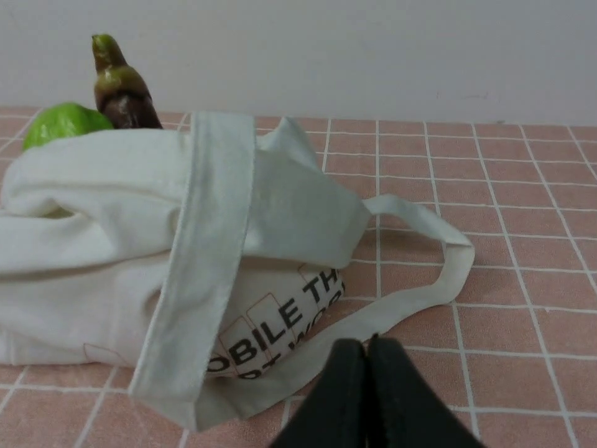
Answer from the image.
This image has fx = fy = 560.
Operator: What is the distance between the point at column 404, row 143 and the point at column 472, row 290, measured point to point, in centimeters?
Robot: Estimated: 21.1 cm.
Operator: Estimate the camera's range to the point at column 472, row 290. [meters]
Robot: Approximately 0.365 m.
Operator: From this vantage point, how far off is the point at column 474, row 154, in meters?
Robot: Looks like 0.519 m.
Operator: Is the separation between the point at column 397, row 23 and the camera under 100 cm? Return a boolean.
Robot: true
